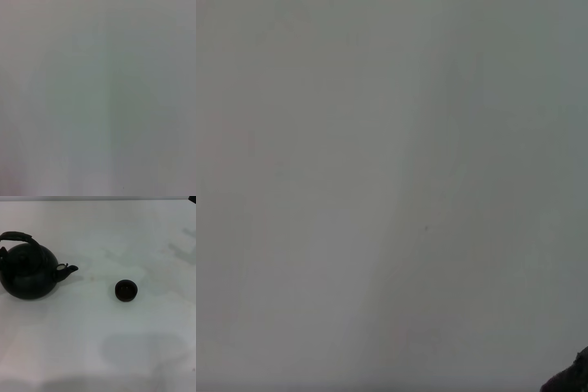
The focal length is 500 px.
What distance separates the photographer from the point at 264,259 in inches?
17.22

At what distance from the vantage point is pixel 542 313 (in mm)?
552

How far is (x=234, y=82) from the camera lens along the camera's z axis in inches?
15.94

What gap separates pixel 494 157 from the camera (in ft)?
1.654

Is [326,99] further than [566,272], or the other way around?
[566,272]

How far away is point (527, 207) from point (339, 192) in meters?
0.205

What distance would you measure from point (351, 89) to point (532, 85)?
0.189 meters

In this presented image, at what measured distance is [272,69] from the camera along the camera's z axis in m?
0.413

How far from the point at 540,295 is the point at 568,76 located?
232mm

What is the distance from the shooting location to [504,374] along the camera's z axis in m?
0.543

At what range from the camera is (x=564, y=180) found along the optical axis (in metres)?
0.539

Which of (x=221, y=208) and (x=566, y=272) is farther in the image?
(x=566, y=272)

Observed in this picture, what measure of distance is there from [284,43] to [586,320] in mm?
441

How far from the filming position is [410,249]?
484mm

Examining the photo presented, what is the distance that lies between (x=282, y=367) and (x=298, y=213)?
0.469 ft

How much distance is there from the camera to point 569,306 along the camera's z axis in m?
0.565

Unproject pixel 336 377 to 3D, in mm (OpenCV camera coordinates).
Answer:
(-53, 172, 472)

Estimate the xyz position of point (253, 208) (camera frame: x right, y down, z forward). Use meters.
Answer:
(-0.120, 0.011, 0.429)

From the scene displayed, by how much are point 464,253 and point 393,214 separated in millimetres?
88

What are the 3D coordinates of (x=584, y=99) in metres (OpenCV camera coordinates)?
(0.200, -0.101, 0.532)
